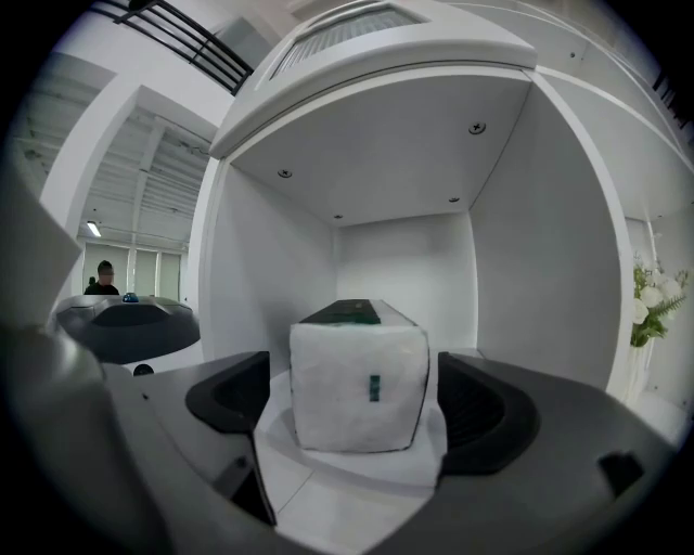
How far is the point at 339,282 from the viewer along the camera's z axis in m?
0.329

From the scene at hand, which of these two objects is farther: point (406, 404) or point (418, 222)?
point (418, 222)

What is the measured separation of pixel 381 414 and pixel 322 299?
22.0cm

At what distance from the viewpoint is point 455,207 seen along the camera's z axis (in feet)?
0.718

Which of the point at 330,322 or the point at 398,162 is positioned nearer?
the point at 330,322

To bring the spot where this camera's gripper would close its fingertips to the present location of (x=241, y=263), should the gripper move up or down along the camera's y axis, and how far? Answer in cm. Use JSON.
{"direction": "up", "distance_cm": 6.6}

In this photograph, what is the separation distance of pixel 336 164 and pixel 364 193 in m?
0.064

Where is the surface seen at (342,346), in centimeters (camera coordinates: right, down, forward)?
(-0.4, 3.3, 7.5)

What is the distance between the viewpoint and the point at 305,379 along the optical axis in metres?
0.076

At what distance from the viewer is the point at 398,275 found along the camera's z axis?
11.32 inches

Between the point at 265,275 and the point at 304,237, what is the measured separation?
9.0 cm

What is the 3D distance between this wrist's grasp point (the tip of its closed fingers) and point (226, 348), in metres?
0.106

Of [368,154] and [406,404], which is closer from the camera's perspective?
[406,404]

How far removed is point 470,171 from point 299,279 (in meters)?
0.249

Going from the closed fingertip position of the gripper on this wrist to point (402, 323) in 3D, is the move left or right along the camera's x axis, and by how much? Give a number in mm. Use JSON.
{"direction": "right", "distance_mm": 35}

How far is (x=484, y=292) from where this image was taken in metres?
0.200

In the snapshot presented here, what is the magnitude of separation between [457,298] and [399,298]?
3.89 inches

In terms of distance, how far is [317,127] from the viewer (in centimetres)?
9.8

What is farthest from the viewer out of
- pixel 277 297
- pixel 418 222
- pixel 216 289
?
pixel 418 222

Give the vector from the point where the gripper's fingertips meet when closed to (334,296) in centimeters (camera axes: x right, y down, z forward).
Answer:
(-2.4, -1.4, 21.3)

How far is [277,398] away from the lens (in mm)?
131

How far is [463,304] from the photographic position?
24.0 cm

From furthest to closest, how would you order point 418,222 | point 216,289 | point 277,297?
point 418,222
point 277,297
point 216,289

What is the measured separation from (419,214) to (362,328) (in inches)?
9.62

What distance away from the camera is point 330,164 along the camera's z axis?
0.466 feet

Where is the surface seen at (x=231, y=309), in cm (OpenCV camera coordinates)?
(-10.9, 3.0, 13.0)

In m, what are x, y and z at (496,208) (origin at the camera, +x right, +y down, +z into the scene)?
(0.165, -0.077, 0.141)
